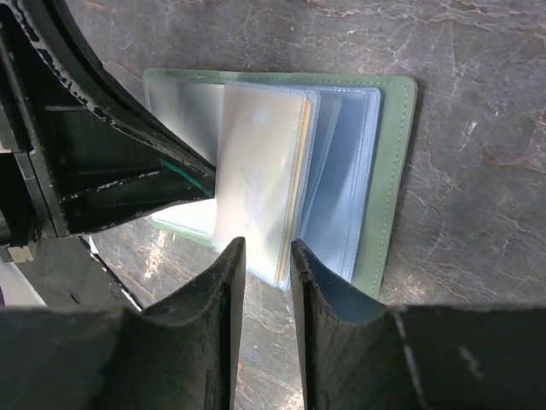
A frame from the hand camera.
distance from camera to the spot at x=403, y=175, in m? 0.149m or so.
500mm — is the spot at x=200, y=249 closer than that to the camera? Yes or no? Yes.
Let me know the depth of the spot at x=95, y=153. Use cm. Close to 14.5cm.
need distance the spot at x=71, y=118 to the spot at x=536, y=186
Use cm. I'd say 18.2cm.
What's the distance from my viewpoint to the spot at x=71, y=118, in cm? 13.2cm or so.
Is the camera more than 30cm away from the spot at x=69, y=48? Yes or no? No.
